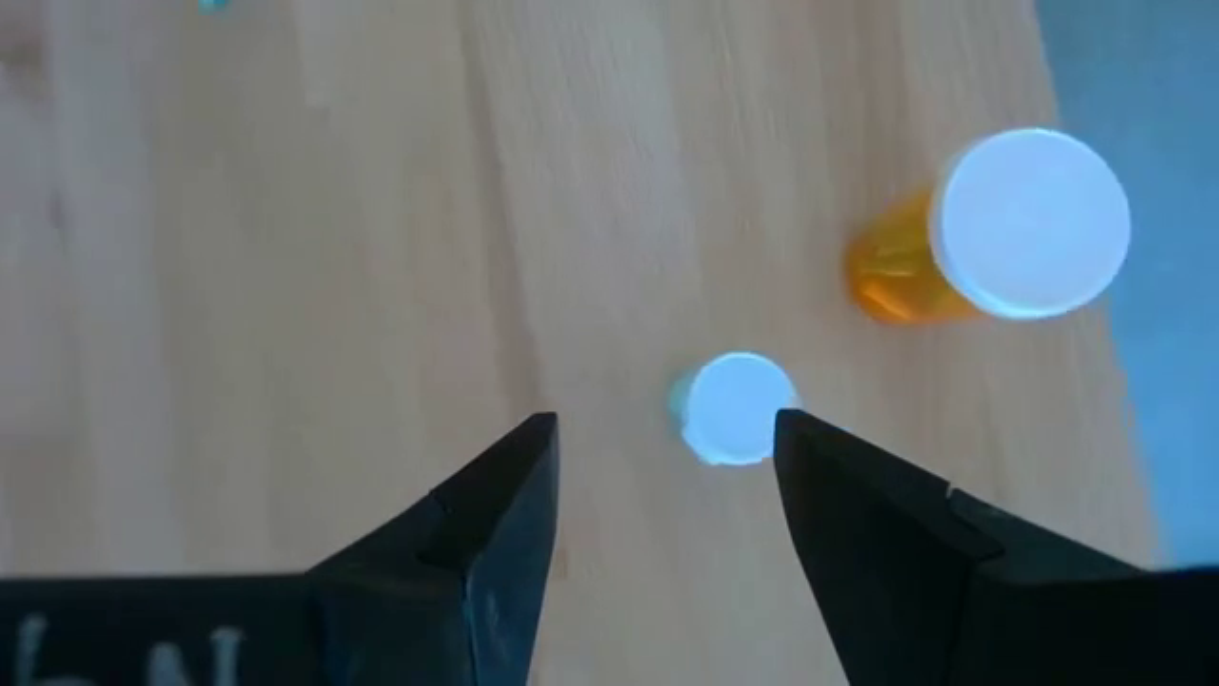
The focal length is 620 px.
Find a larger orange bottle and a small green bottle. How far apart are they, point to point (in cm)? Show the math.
Larger orange bottle: at (991, 237), depth ≈ 13.9 cm
Small green bottle: at (728, 408), depth ≈ 14.1 cm
Gap in the image plane ≈ 7.2 cm
Depth gap = 14.1 - 13.9 = 0.2 cm
Total distance = √(gap in the image plane² + depth gap²) = √(7.2² + 0.2²) = 7.2 cm
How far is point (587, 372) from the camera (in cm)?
20.4
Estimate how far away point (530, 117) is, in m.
0.210
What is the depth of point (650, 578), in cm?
19.8
